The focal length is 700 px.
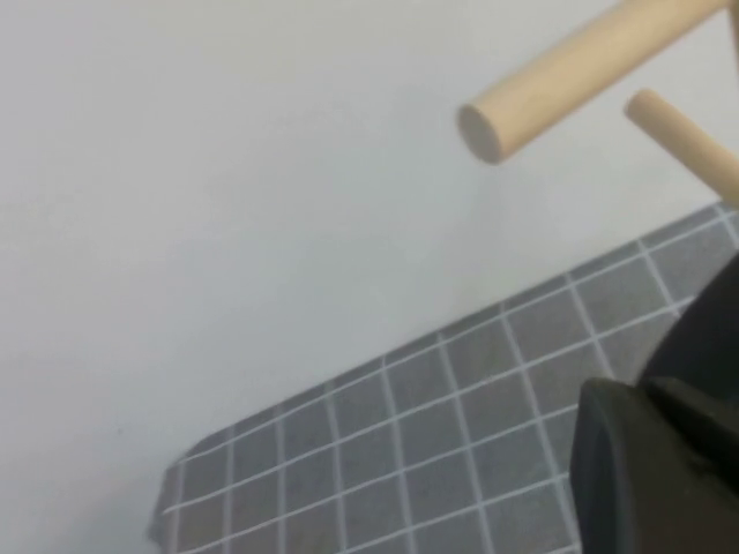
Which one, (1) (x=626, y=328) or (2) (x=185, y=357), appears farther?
(2) (x=185, y=357)

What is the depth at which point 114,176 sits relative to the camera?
15.78 inches

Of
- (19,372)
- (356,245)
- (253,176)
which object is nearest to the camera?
(253,176)

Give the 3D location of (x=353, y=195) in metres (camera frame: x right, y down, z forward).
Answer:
(-0.005, -0.055, 0.422)

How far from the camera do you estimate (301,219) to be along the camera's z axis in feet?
1.42

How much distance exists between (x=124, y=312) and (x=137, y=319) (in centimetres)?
1.1

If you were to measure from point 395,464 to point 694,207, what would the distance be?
25.5cm

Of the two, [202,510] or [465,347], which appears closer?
[465,347]

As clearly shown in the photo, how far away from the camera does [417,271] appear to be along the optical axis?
0.47 meters

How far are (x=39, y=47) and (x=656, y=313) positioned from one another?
37.3cm

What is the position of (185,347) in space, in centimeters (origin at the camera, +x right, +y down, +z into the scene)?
(-12.8, 4.5, 50.7)

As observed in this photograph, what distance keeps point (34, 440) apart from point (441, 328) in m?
0.34

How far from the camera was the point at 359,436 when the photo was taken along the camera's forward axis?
1.632 feet

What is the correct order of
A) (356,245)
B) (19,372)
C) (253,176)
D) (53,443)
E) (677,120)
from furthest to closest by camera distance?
(53,443), (19,372), (356,245), (253,176), (677,120)

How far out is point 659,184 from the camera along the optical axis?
0.43 metres

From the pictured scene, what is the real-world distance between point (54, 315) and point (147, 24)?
223 millimetres

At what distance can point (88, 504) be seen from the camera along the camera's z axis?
64.4 centimetres

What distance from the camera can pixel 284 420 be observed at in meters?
0.55

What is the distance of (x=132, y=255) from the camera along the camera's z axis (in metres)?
0.44

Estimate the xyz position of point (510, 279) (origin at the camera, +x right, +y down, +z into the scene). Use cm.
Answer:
(10.3, -0.4, 48.2)

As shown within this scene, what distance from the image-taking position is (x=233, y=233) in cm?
43.6

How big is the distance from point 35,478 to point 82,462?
48 mm

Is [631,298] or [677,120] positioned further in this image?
[631,298]
